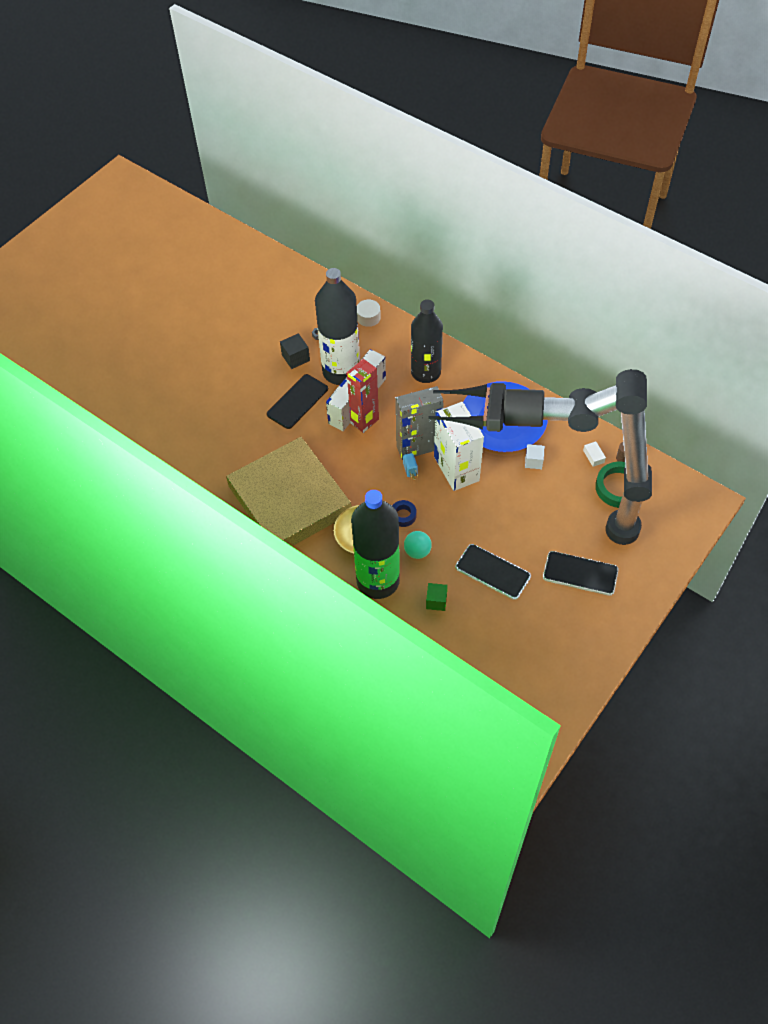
What depth would a depth sensor at the camera report for the cube @ (x=534, y=456)?
2.32 m.
dist the phone @ (x=297, y=401) to the cube @ (x=534, y=456)?
0.54 m.
the depth at the block @ (x=436, y=596)?
2.15 m.
From this vantage point, how far off is the phone @ (x=297, y=401)?
2.45 m.
How far does the camera sit from the spot at pixel (x=508, y=444)?
2.37 m.
What's the distance from my viewpoint to the spot at pixel (x=503, y=576)?
2.20 m.
how far away is the spot at pixel (x=316, y=227) from the camera in this shot
3.09 m.
